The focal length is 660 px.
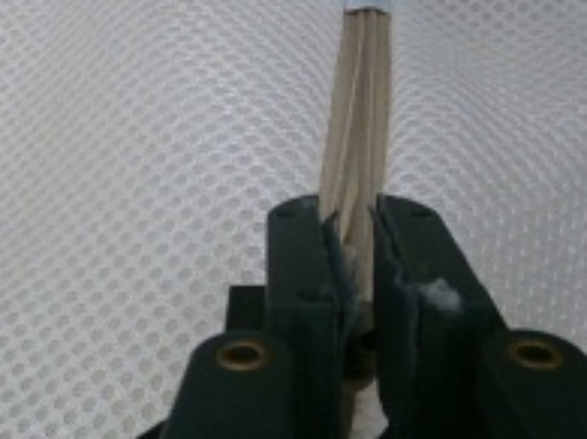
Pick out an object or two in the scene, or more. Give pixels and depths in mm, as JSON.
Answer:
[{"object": "zipper", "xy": [353, 145], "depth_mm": 164}]

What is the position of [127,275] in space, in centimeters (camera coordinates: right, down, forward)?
(-4.0, 1.3, 15.7)

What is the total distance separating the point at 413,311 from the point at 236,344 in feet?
0.071

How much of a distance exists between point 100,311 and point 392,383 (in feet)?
0.293

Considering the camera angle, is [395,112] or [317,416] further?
[395,112]

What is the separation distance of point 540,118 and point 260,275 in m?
0.079

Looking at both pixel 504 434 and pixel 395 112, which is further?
pixel 395 112

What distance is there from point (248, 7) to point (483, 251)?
0.305ft

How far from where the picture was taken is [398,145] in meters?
0.162

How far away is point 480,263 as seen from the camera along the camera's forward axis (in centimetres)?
14.9

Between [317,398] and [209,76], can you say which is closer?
[317,398]

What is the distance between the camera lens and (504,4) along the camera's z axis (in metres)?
0.174

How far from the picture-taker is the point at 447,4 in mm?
176

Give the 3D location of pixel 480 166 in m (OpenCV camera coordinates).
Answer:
(0.045, -0.013, 0.158)

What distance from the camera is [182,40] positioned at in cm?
17.9

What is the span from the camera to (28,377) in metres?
0.148

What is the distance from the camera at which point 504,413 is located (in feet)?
0.211

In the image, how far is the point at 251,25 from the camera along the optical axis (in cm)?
17.9
